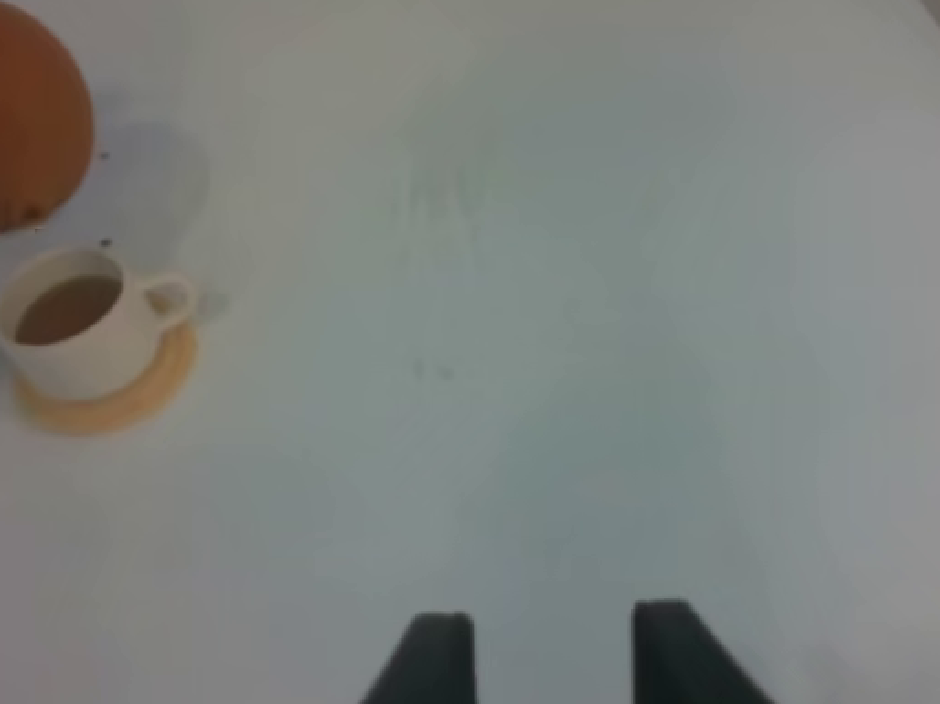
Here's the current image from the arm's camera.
| gap fingertips the cup near 83,366 | 0.374 m |
